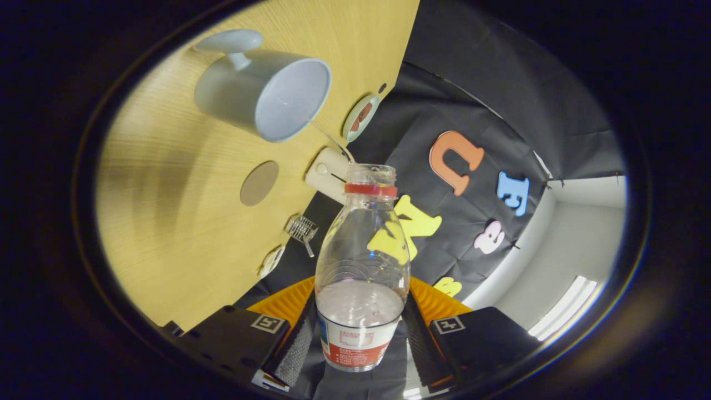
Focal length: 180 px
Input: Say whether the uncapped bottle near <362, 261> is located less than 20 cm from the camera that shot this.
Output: yep
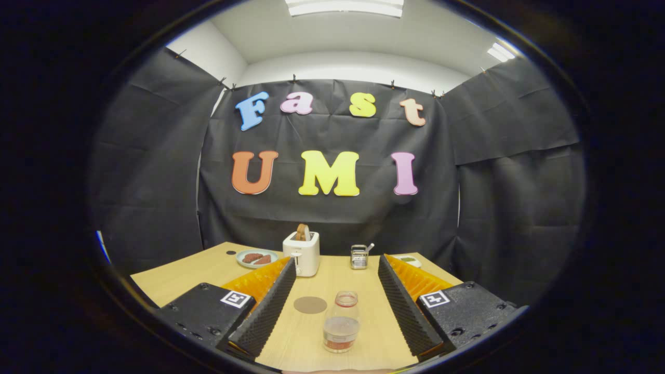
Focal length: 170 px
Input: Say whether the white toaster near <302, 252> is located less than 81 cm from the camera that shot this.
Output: yep
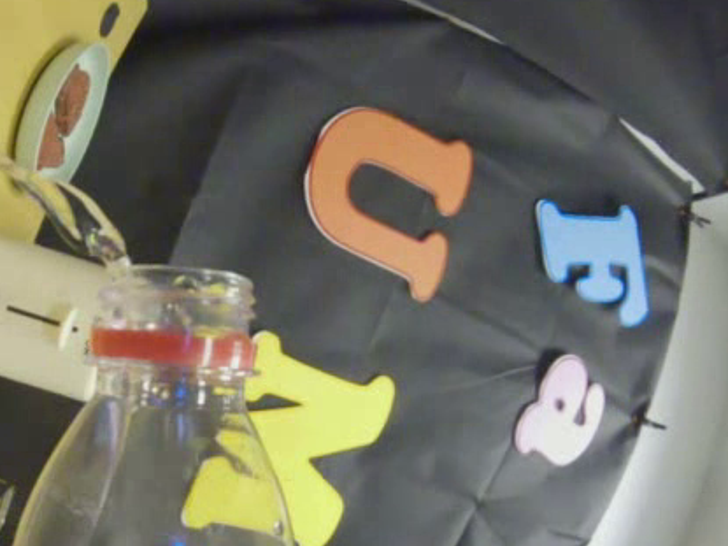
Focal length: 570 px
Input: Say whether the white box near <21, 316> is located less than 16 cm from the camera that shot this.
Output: nope
